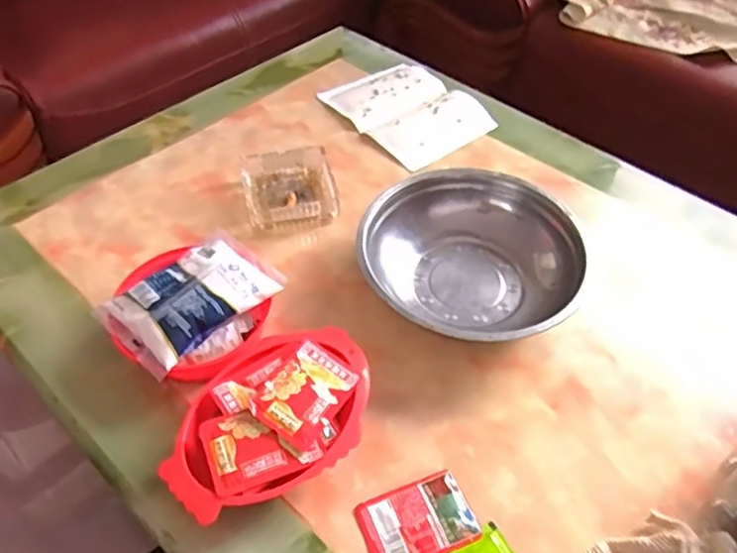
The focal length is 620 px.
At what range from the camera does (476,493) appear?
1.938 ft

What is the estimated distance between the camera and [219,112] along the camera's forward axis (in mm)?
1005

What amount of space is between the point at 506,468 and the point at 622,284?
0.29 meters

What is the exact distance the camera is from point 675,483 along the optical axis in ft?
1.95

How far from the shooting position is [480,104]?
1017 millimetres

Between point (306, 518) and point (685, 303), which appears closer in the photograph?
point (306, 518)

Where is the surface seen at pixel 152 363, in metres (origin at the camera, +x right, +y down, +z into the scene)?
(-0.216, 0.087, 0.624)

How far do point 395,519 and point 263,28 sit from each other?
125.3 centimetres

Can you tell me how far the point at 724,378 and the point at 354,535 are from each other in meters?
0.44

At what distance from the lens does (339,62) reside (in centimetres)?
110.9

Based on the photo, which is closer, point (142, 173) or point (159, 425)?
point (159, 425)

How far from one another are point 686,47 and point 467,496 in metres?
1.09

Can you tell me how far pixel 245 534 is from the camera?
1.855ft

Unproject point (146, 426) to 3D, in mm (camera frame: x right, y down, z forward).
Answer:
(-226, 153, 636)

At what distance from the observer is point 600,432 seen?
2.077 feet

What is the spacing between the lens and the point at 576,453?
61.8cm

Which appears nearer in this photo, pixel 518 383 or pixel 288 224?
pixel 518 383

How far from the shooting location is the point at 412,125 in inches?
38.00

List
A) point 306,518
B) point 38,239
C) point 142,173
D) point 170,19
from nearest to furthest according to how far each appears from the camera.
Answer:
point 306,518, point 38,239, point 142,173, point 170,19

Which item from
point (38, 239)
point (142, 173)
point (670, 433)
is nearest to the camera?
point (670, 433)

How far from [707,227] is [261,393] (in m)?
0.65

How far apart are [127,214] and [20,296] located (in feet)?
0.56

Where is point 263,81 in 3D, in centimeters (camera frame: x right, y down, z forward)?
(-17.8, -33.2, 106.6)
